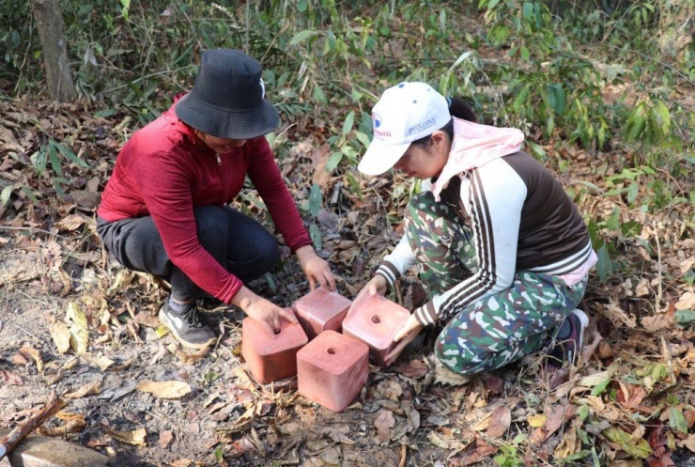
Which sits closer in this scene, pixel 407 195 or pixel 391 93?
pixel 391 93

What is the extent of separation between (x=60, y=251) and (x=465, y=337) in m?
1.81

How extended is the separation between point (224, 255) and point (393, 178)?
50.5 inches

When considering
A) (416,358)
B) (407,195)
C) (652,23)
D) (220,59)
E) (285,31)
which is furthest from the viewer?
(652,23)

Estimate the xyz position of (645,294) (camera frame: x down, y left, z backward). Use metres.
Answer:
(0.25, -1.24, -2.62)

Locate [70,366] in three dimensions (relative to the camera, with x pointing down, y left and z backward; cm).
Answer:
(50, 104, -236)

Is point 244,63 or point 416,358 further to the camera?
point 416,358

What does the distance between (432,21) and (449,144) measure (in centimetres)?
250

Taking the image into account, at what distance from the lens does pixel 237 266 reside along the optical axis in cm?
253

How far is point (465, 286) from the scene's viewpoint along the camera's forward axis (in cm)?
220

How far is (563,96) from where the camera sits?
11.0ft

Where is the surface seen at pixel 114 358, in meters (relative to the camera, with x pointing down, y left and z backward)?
(0.48, 0.90, -2.44)

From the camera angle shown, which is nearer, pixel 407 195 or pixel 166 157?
pixel 166 157

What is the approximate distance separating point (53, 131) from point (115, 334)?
142cm

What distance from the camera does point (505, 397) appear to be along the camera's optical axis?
7.51ft

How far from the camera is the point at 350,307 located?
237cm

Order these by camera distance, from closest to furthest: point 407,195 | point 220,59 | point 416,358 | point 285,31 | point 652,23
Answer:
1. point 220,59
2. point 416,358
3. point 407,195
4. point 285,31
5. point 652,23

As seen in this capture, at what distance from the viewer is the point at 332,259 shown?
9.87 ft

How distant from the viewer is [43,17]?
3361 mm

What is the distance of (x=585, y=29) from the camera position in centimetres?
595

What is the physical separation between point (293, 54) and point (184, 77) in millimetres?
694

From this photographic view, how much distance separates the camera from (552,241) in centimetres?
218

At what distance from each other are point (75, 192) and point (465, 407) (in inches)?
81.3
